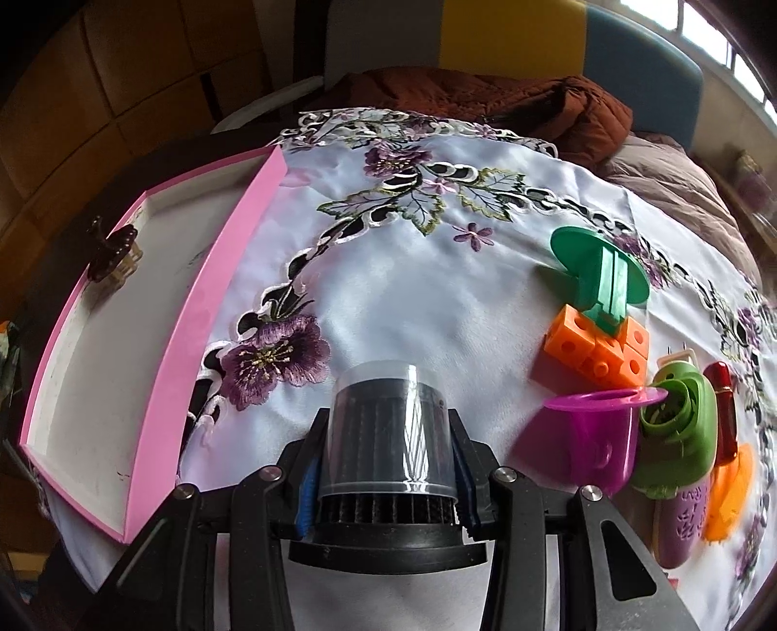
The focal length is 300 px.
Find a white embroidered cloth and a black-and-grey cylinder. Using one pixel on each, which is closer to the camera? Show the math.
White embroidered cloth: pixel (435, 268), depth ~ 16.0 cm
Black-and-grey cylinder: pixel (389, 430), depth ~ 8.3 cm
Depths: 8.3 < 16.0
Closer to the camera: black-and-grey cylinder
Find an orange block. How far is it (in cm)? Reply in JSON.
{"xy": [570, 340], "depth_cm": 11.9}
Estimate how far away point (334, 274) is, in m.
0.157
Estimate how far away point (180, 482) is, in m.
0.105
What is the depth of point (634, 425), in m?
0.083
